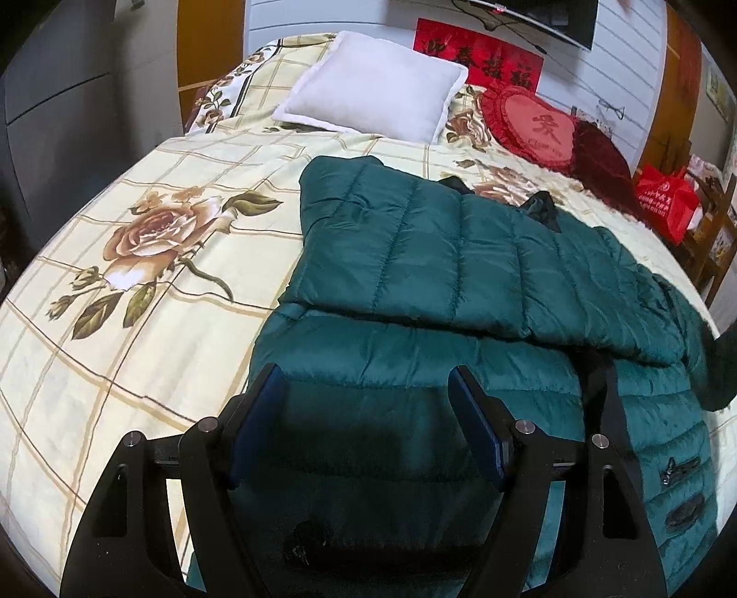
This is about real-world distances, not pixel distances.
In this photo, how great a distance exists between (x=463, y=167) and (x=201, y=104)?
2.245 feet

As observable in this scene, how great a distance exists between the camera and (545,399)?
13.7 cm

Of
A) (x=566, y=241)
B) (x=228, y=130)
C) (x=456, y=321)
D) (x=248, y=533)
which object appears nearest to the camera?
(x=248, y=533)

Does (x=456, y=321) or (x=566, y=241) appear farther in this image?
(x=566, y=241)

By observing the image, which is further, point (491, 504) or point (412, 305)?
point (412, 305)

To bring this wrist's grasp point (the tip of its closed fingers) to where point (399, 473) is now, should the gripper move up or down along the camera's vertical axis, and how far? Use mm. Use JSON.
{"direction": "down", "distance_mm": 40}

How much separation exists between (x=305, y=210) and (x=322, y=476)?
0.179 meters

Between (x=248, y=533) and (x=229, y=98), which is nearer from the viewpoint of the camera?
(x=248, y=533)

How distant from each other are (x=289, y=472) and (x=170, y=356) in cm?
11.7

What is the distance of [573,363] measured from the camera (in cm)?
15.1

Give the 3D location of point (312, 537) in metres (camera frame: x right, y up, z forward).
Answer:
(-0.021, -0.095, 0.085)

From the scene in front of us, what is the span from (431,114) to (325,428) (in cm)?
67.7

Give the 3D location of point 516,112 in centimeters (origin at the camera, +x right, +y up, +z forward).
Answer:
(49.0, 61.9, 67.0)

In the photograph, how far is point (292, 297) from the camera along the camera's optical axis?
0.542 feet

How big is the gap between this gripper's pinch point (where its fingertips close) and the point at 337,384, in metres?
0.015

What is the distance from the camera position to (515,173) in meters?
0.478

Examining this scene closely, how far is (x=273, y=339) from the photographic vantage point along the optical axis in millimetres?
151

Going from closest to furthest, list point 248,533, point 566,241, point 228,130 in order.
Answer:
1. point 248,533
2. point 566,241
3. point 228,130

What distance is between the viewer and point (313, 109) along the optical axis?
0.514 meters

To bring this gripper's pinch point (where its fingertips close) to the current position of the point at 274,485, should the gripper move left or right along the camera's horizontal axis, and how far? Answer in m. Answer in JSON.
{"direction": "left", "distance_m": 0.038}

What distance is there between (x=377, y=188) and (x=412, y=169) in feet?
0.778

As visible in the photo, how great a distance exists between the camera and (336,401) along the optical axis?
12.8 cm

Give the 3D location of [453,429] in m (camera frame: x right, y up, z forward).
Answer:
(0.043, -0.061, 0.122)

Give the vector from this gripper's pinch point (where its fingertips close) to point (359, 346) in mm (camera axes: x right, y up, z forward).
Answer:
(-2, 12, 18)

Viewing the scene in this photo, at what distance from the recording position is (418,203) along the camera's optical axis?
20.5cm

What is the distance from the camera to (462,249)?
0.181 metres

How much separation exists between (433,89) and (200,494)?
770mm
